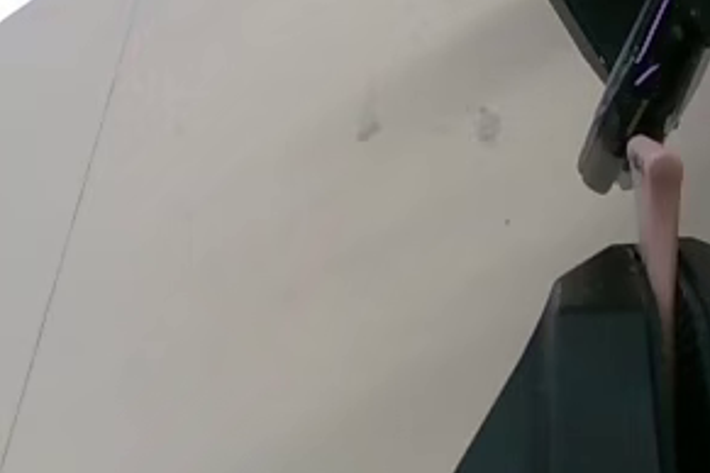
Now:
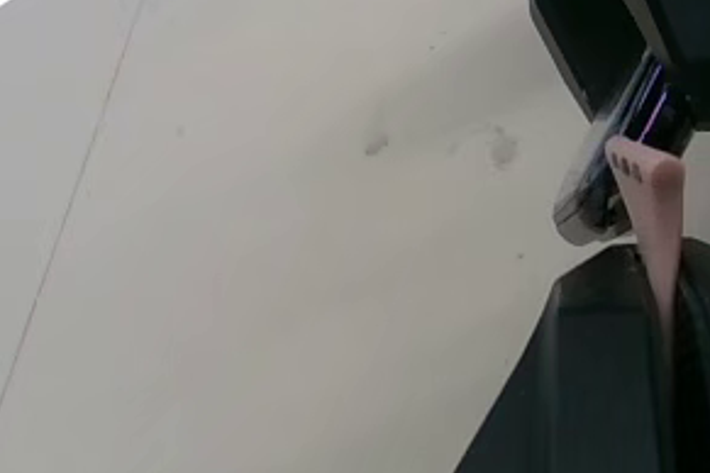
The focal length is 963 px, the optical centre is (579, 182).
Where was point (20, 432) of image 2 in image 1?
[44, 421]
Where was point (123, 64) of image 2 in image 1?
[119, 73]
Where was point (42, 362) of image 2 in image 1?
[60, 355]
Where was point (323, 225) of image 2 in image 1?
[322, 210]
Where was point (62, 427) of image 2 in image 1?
[83, 414]
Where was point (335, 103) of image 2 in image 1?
[327, 97]
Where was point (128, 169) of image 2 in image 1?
[131, 172]
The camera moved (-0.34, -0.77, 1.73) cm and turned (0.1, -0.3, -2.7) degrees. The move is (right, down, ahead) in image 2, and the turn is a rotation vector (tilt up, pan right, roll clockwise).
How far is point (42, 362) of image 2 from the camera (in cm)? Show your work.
Same point in image 1: (60, 355)
Lens distortion: small
Without the rotation = (60, 355) rotated by (-0.1, 0.3, 2.7) degrees = (59, 332)
Disparity in y = 332 - 362 = -30 px
Pixels from centre = 332 - 182 = 150 px
Depth = (focal length · move down - pixels from centre · move ahead) / disparity = (963 · (-0.77) - 150 · 1.73) / (-30) = (-741.51 - 259.5) / (-30) = -1001.01 / (-30) = 33.4 cm
